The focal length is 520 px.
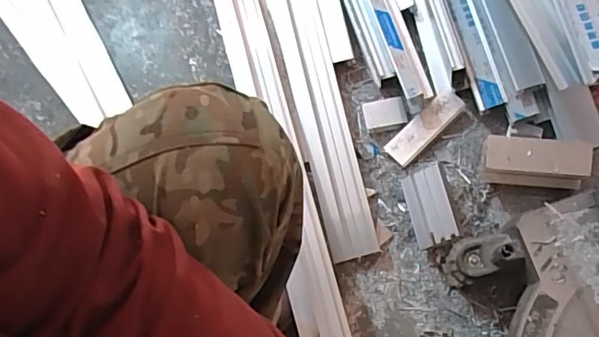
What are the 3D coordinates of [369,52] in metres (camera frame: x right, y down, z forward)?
(0.110, -0.174, 0.800)

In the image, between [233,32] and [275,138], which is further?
[233,32]

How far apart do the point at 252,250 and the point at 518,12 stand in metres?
0.530

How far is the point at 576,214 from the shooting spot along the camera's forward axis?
588 millimetres

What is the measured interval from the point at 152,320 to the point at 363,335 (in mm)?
461

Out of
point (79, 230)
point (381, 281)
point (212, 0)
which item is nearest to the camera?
point (79, 230)

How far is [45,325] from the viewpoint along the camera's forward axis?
1.008 feet

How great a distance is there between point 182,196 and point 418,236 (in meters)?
0.446

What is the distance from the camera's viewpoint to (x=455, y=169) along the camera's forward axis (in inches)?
29.92

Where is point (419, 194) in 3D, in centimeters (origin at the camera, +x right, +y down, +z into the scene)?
(17.5, 3.6, 74.0)

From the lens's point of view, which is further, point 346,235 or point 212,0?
point 212,0

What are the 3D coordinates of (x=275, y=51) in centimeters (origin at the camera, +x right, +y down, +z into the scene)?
(-3.2, -18.2, 86.5)

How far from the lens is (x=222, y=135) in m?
0.368

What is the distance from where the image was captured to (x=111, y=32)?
93.5 cm

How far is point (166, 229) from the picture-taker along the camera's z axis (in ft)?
1.137

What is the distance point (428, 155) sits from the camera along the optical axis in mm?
774

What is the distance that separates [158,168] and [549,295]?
18.05 inches

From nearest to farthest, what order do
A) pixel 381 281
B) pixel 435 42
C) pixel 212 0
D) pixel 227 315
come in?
pixel 227 315 < pixel 381 281 < pixel 435 42 < pixel 212 0

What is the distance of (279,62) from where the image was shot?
86.0cm

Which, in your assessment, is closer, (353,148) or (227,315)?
(227,315)

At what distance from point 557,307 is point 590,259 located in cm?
7.2

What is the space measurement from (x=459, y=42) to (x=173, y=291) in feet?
2.025

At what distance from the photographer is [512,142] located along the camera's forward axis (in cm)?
67.2
